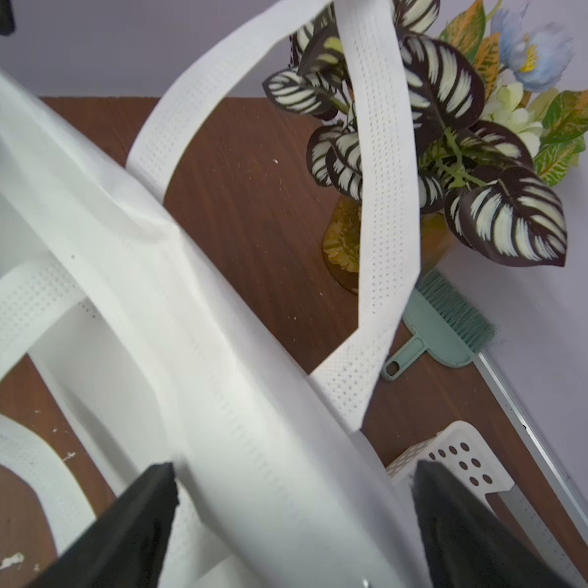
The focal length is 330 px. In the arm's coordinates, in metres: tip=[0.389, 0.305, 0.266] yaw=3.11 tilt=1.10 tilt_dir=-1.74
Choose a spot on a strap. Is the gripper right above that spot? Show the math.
Strap: pixel (151, 158)
Going straight down, the gripper lands at: (208, 526)
Gap right in the image ≈ -0.058 m
Gap up in the image ≈ 0.097 m
Image right, in the arm's axes = (cos(yaw), sin(yaw)) = (cos(3.11), sin(3.11)) = (-1.000, 0.032)
Image up, in the arm's axes = (-sin(yaw), cos(yaw)) = (-0.032, -1.000)
Move = gap right * image right + gap up * image up = -0.058 * (-1.000, 0.032) + 0.097 * (-0.032, -1.000) = (0.055, -0.099) m
Goal = tip + move = (0.389, 0.305) + (0.055, -0.099) = (0.444, 0.206) m
Distance to move = sqrt(0.055^2 + (-0.099)^2) = 0.113 m
Lined up (within 0.02 m)? 0.113 >= 0.02, so no
